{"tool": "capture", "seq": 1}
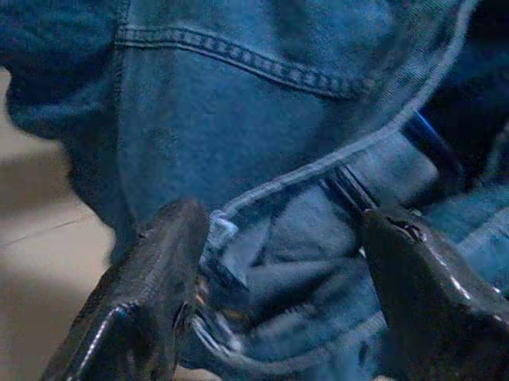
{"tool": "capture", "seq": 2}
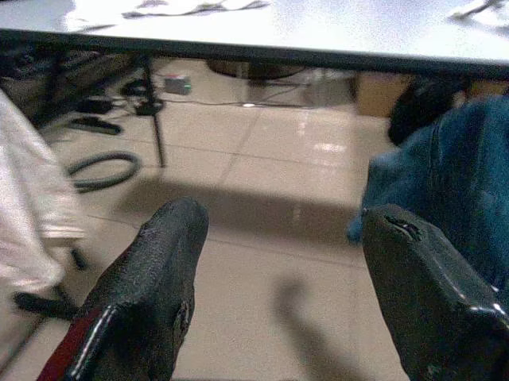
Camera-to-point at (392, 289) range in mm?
79 mm or so.
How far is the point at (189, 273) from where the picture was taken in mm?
Somewhere near 80 mm.
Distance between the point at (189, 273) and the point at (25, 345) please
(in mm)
Estimated: 1017 mm.
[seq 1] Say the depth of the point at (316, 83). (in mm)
Estimated at 160 mm.
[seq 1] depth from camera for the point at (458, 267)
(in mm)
The depth is 65 mm.
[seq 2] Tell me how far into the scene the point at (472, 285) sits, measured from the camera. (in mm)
Around 60 mm.
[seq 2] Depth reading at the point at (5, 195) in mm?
I'd say 512 mm.
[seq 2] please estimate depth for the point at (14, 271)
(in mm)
I'd say 521 mm.
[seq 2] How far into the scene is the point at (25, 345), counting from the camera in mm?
Its depth is about 827 mm.
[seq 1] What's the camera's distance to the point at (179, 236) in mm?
About 76 mm from the camera.
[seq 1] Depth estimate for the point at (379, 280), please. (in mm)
89 mm from the camera.
